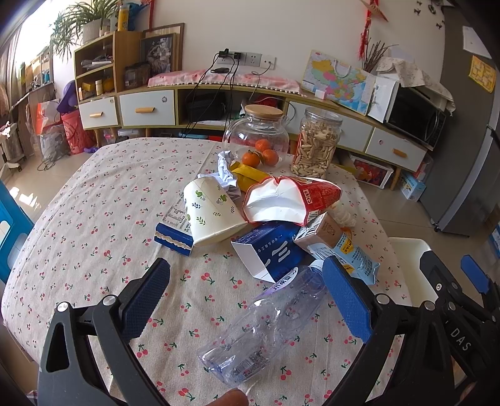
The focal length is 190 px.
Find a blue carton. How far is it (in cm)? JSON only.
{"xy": [268, 251], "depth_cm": 21.5}
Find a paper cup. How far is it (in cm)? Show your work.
Location: (214, 217)
Endpoints: (187, 215), (234, 204)
Size in pixels = √((234 − 187)² + (215 − 204)²) = 48 px
Real size ≈ 6.5 cm
Distance from the camera = focal length × real size / size in pixels = 190 × 6.5 / 48 = 25.7 cm
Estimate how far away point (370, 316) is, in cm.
5.7
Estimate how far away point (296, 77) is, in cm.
92.4
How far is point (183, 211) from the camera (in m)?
0.281
